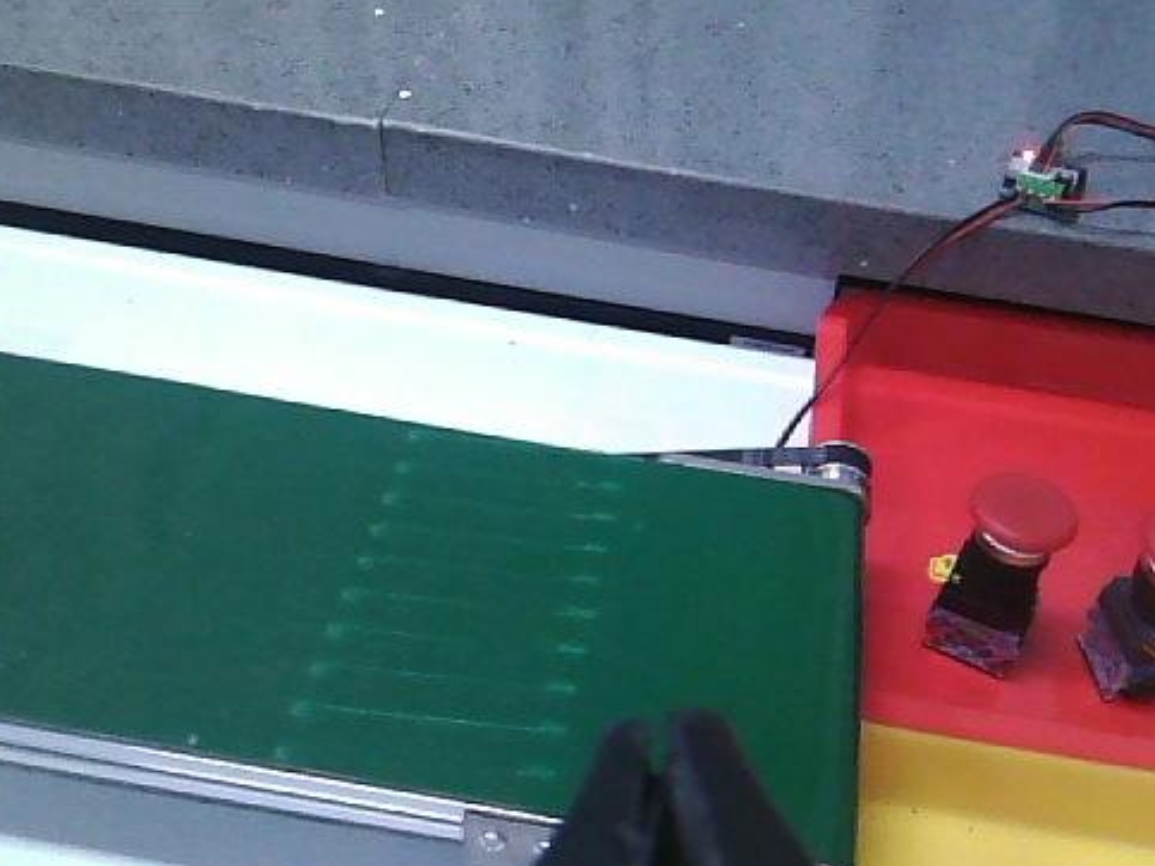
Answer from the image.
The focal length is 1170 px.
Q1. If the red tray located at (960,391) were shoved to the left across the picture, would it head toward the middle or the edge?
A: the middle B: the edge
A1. A

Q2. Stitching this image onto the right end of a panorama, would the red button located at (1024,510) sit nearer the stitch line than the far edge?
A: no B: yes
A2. A

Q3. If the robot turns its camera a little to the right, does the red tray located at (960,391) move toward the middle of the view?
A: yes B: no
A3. A

